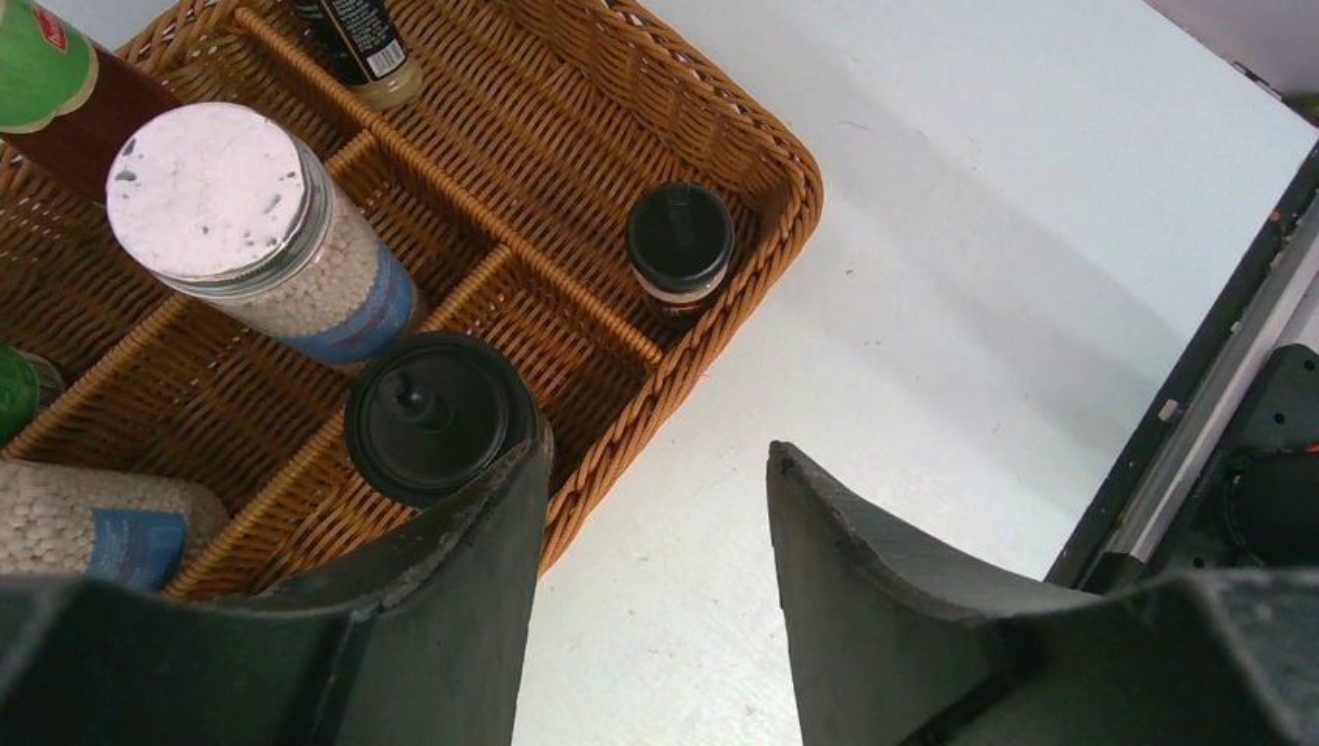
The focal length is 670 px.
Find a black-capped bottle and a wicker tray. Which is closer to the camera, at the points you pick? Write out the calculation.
Black-capped bottle: at (423, 417), depth ≈ 19.3 cm
Wicker tray: at (794, 163), depth ≈ 31.4 cm
Depths: 19.3 < 31.4
Answer: black-capped bottle
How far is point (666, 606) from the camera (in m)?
0.335
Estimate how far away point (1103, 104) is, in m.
0.416
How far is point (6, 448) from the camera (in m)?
0.263
